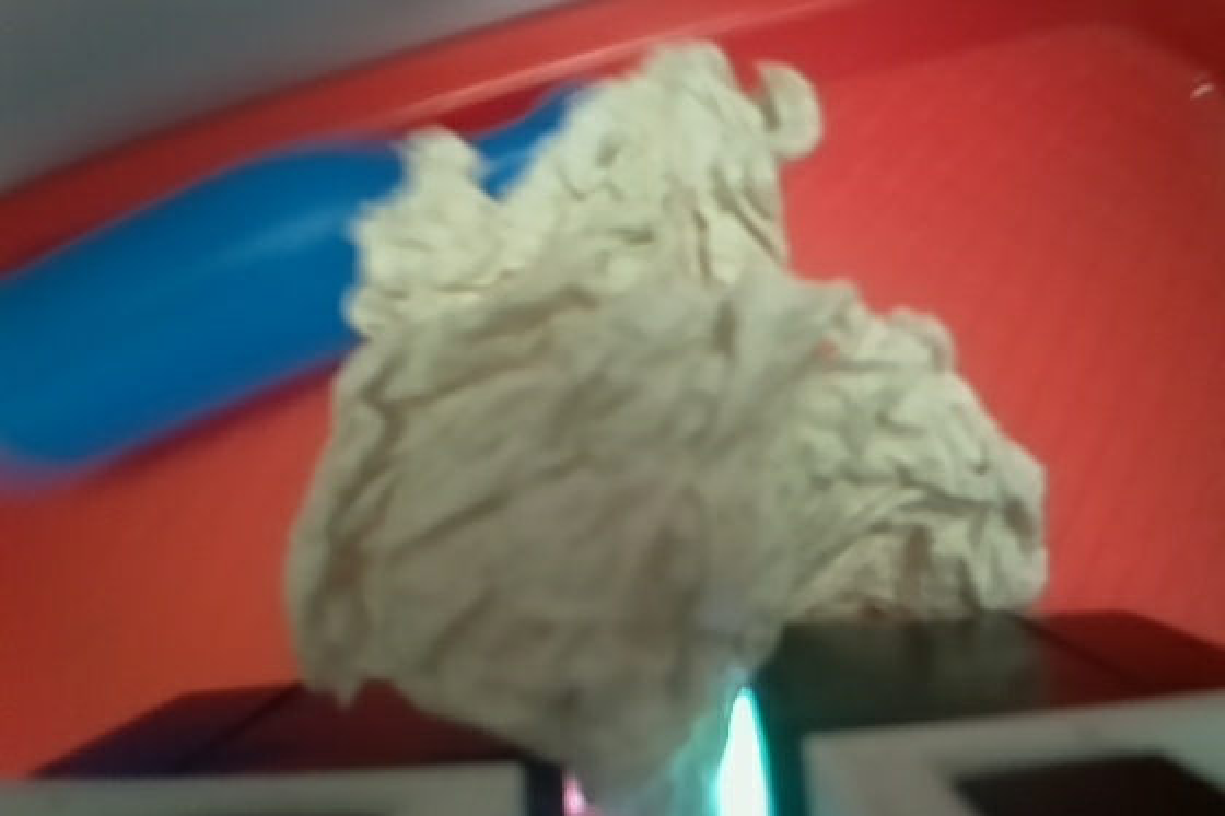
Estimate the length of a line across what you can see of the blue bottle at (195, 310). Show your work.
True size ≈ 3.4 cm
Edge pixels: (150, 206), (235, 400)
Size in pixels = √((235 − 150)² + (400 − 206)²) = 212 px
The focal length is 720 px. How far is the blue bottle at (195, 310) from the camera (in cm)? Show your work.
Depth = focal length × true size ÷ size in pixels = 720 × 3.4 ÷ 212 = 11.5 cm
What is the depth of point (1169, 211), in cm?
13.4
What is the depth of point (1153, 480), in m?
0.134
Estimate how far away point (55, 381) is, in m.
0.106
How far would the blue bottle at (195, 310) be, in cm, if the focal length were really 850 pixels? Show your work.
Depth = focal length × true size ÷ size in pixels = 850 × 3.4 ÷ 212 = 13.6 cm
